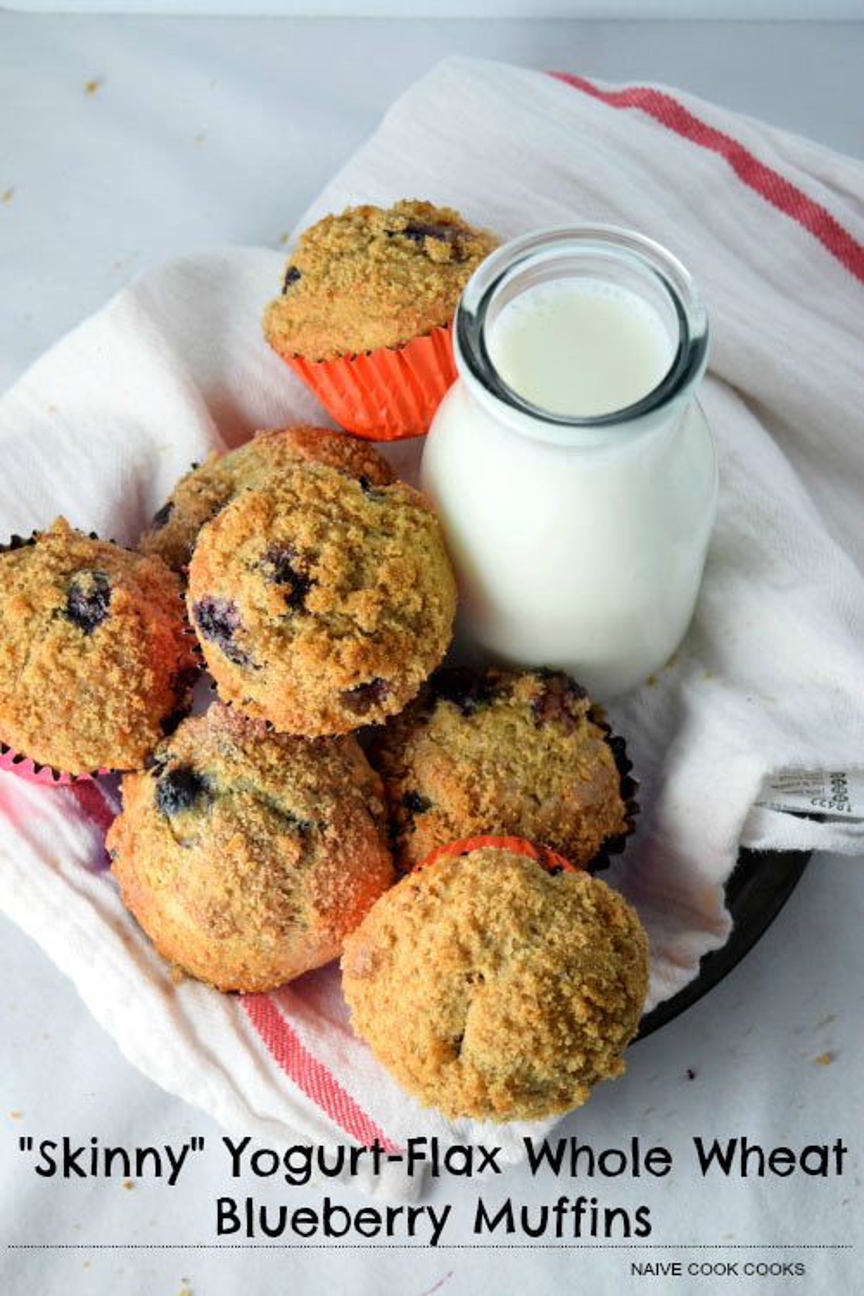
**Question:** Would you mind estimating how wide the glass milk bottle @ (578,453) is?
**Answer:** 2.8 inches

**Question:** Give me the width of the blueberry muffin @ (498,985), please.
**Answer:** 2.8 inches

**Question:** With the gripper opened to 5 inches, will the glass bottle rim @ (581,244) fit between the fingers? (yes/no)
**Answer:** Yes

